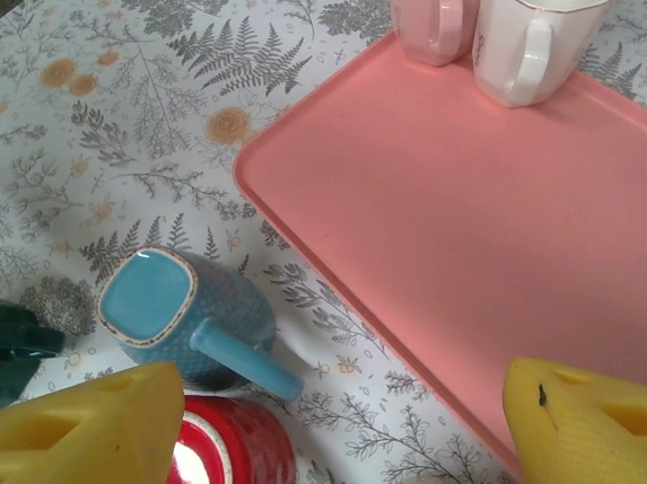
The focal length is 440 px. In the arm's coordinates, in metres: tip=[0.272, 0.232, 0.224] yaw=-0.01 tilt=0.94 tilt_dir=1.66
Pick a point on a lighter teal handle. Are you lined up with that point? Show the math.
Lighter teal handle: pixel (210, 340)
Going straight down, the gripper lands at: (383, 424)
Gap right in the image ≈ -0.082 m
Gap up in the image ≈ 0.037 m
Image right, in the arm's axes = (cos(yaw), sin(yaw)) = (cos(-0.01), sin(-0.01)) = (1.000, -0.010)
Image up, in the arm's axes = (-sin(yaw), cos(yaw)) = (0.010, 1.000)
Move = gap right × image right + gap up × image up = -0.082 × (1.000, -0.010) + 0.037 × (0.010, 1.000) = (-0.082, 0.038) m
Goal = tip + move = (0.272, 0.232) + (-0.082, 0.038) = (0.190, 0.270) m
Length of the move = √((-0.082)² + 0.038²) = 0.090 m
Lined up (within 0.02 m)? 0.090 ≥ 0.02, so no
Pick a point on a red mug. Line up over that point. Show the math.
Red mug: pixel (233, 441)
Going straight down, the gripper lands at: (383, 424)
Gap right in the image ≈ -0.068 m
Gap up in the image ≈ -0.010 m
Image right, in the arm's axes = (cos(yaw), sin(yaw)) = (cos(-0.01), sin(-0.01)) = (1.000, -0.010)
Image up, in the arm's axes = (-sin(yaw), cos(yaw)) = (0.010, 1.000)
Move = gap right × image right + gap up × image up = -0.068 × (1.000, -0.010) + (-0.010) × (0.010, 1.000) = (-0.068, -0.009) m
Goal = tip + move = (0.272, 0.232) + (-0.068, -0.009) = (0.204, 0.223) m
Length of the move = √((-0.068)² + (-0.009)²) = 0.069 m
Lined up already (within 0.02 m)? 0.069 ≥ 0.02, so no
